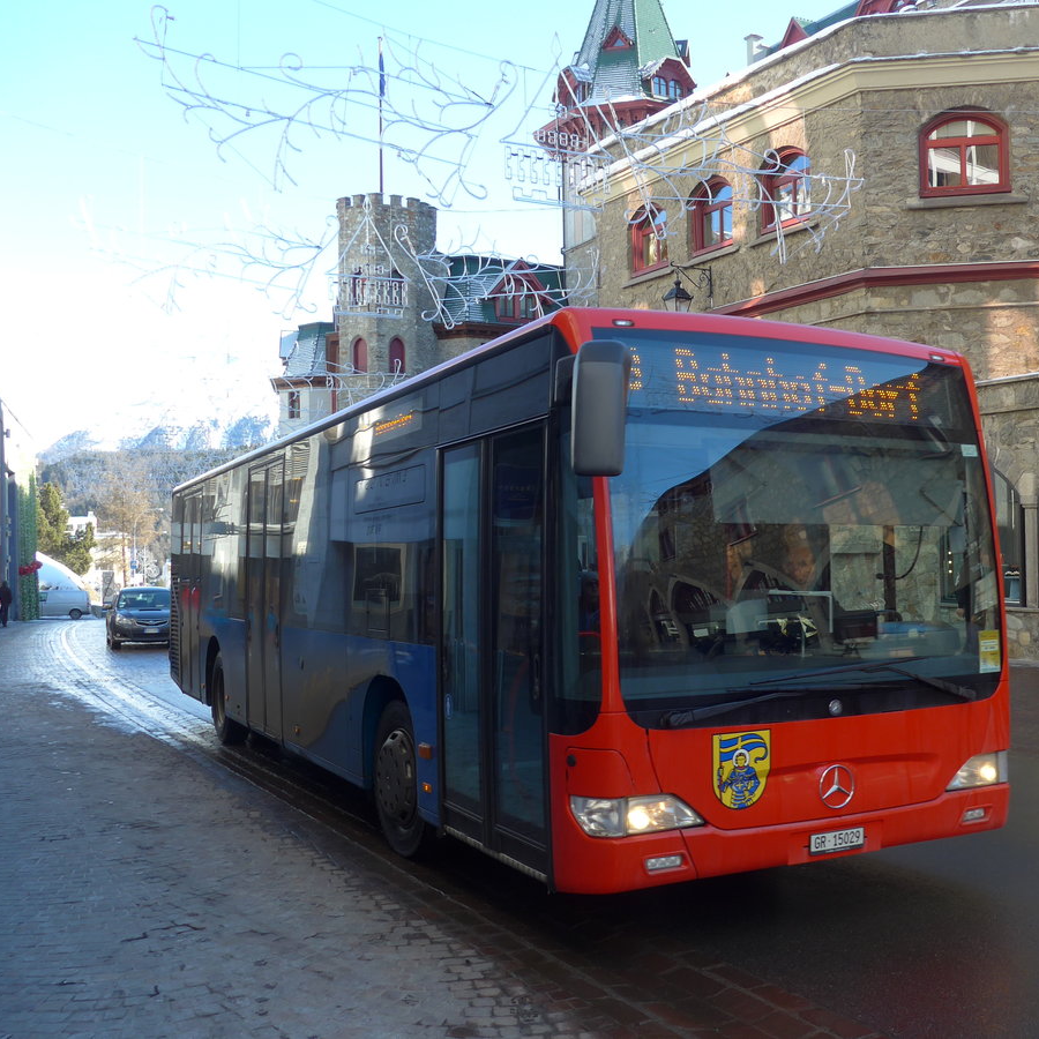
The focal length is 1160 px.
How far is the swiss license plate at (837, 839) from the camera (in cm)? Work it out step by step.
Endpoints: (808, 846), (866, 837)
True size ~ 27.0 cm
Apparent size = sqrt((866 - 808)**2 + (846 - 837)**2) = 59 px
Depth = focal length * true size / apparent size = 1160 * 27.0 / 59 = 530.8 cm
